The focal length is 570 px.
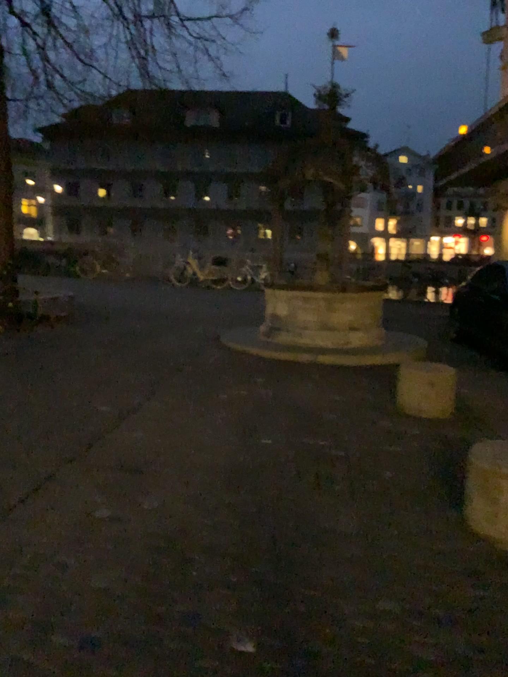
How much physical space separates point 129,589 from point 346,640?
83 centimetres

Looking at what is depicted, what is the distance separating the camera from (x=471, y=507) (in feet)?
9.05

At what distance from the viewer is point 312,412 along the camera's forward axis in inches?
189

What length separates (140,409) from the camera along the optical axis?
4.61 metres

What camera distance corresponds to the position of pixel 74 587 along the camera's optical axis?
2.19m

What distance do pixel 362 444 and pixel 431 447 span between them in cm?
50

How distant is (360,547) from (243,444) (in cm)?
148

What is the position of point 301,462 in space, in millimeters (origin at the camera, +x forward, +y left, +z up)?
(3664, -315, -852)

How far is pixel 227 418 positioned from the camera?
4.54 m

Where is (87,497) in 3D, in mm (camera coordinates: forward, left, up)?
(2986, 873, -876)

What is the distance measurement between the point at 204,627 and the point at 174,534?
0.67 metres

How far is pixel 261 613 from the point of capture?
6.83ft

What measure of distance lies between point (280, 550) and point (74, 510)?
106 centimetres

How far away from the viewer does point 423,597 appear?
2229 millimetres

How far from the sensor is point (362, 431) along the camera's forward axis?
14.4 feet

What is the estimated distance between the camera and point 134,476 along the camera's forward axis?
3299 millimetres

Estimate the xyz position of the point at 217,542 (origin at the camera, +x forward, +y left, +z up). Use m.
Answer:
(2.59, 0.16, -0.96)
